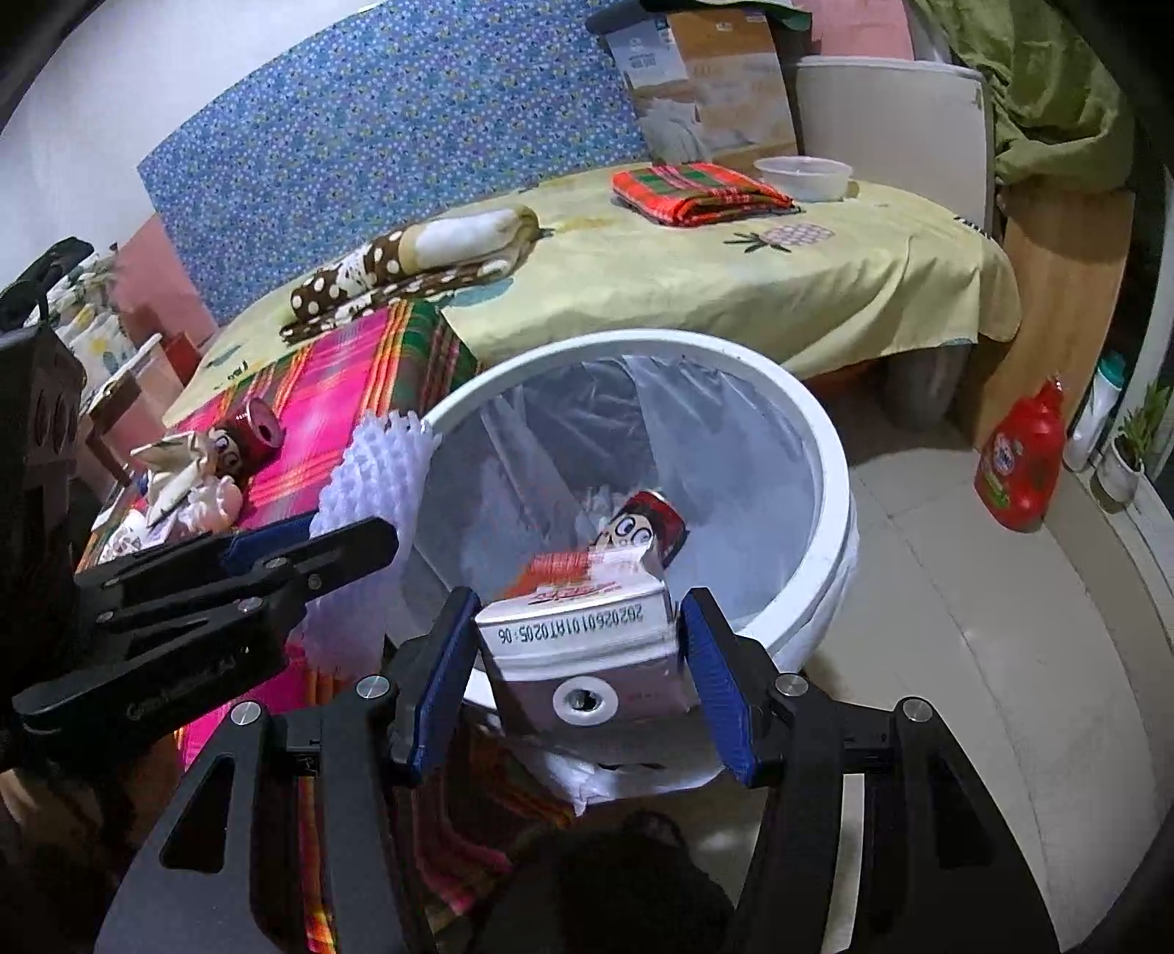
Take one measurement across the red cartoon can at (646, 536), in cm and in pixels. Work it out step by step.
Physical size: about 5.6 cm
Edge pixels: (615, 513), (674, 558)
Size in the image = sqrt((674 - 615)^2 + (558 - 513)^2) = 74 px
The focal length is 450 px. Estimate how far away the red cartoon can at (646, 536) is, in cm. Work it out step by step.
Distance from the camera = focal length * physical size / size in the image = 450 * 5.6 / 74 = 34.1 cm
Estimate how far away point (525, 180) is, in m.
1.174
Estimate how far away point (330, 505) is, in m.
0.156
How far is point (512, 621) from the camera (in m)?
0.105
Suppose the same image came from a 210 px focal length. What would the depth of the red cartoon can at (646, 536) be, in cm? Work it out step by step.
Distance from the camera = focal length * physical size / size in the image = 210 * 5.6 / 74 = 15.9 cm
